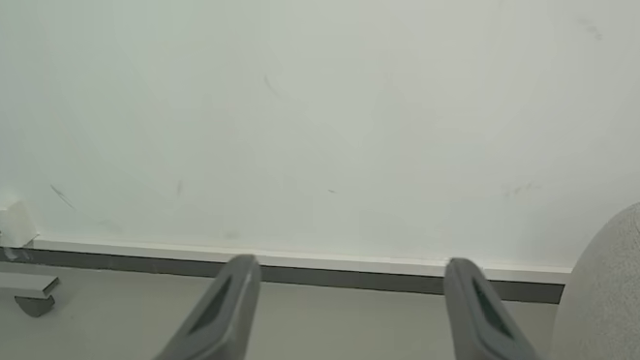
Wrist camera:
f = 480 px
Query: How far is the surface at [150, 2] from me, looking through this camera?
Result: Approximately 72.5 cm.
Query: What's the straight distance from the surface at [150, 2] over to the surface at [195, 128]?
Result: Approximately 18.7 cm.
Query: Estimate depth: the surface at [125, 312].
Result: Approximately 88.0 cm.
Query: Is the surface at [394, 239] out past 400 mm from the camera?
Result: Yes.
